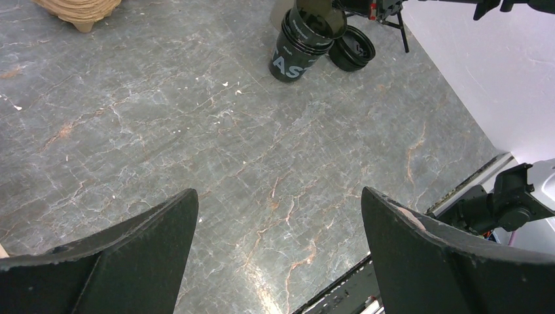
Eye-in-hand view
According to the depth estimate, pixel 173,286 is 11 cm from the camera.
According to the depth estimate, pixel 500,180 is 48 cm from the camera.
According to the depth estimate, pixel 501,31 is 66 cm from the camera.
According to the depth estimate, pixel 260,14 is 57 cm from the camera.
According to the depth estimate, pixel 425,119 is 65 cm from the camera.
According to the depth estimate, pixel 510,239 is 59 cm from the camera.
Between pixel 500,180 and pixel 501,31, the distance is 41 cm.
